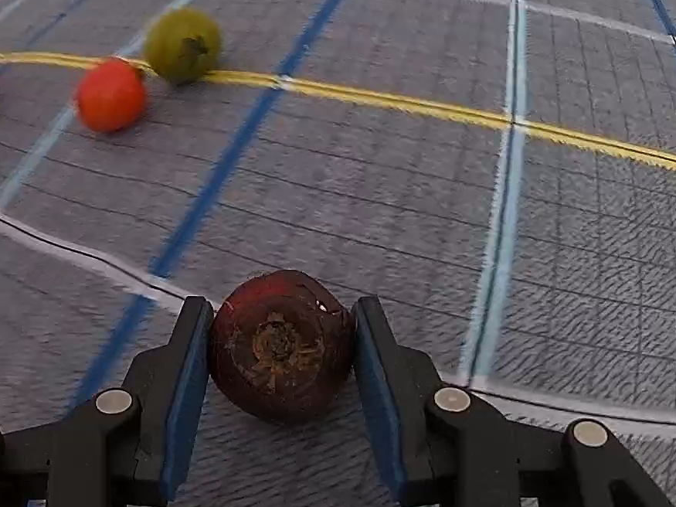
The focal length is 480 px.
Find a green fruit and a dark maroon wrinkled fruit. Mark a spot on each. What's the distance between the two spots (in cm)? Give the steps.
Green fruit: at (182, 42), depth ≈ 20.7 cm
Dark maroon wrinkled fruit: at (281, 345), depth ≈ 10.3 cm
Difference in the image plane ≈ 11.1 cm
Depth difference = 20.7 − 10.3 = 10.4 cm
Distance = √(difference in the image plane² + depth difference²) = √(11.1² + 10.4²) = 15.2 cm
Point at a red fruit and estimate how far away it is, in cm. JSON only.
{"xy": [110, 97], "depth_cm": 19.8}
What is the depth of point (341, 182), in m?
0.17
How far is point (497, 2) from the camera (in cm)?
24.1
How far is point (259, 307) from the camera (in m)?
0.11
